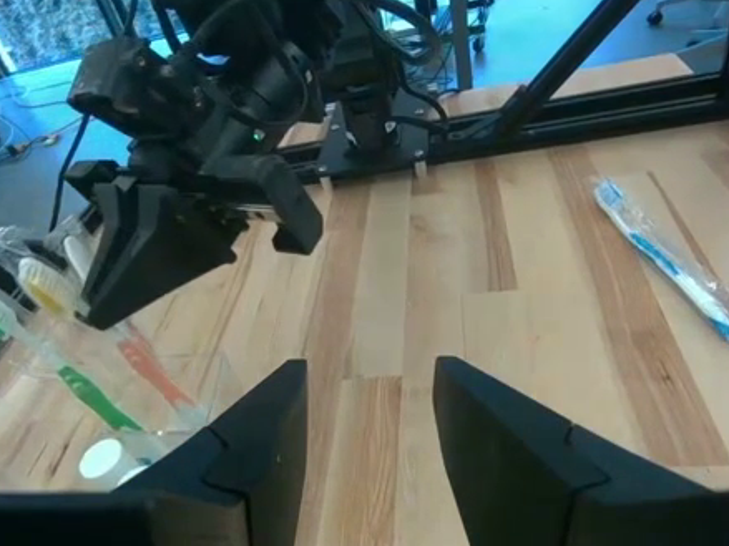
<question>Please report the distance between the lens and pixel column 520, row 52. Tell me briefly.</question>
<answer>Approximately 267.9 cm.</answer>
<question>What's the distance to pixel column 480, row 226 from the camera position? Answer in a sentence.</question>
<answer>The camera is 49.7 cm from pixel column 480, row 226.</answer>
<question>Identify whichever of pixel column 601, row 284 and pixel column 630, row 125 lies farther from the camera. Answer in a sentence.</question>
<answer>It's pixel column 630, row 125.</answer>
<question>Give me the range from the camera to pixel column 145, row 259. Tell me briefly.</question>
<answer>About 26.2 cm.</answer>
<question>Pixel column 480, row 226 and pixel column 145, row 259: distance? Tell me briefly.</question>
<answer>Straight line: 31.9 cm.</answer>
<question>Tell me the distance from the viewpoint to pixel column 646, row 208. Answer in a sentence.</question>
<answer>The camera is 46.8 cm from pixel column 646, row 208.</answer>
<question>From where this photo was taken, how far away is pixel column 349, row 498? Tell me briefly.</question>
<answer>31.8 cm from the camera.</answer>
<question>Tell me how far it is between pixel column 630, row 125 and pixel column 349, row 498. Tell me briefly.</question>
<answer>Looks like 46.0 cm.</answer>
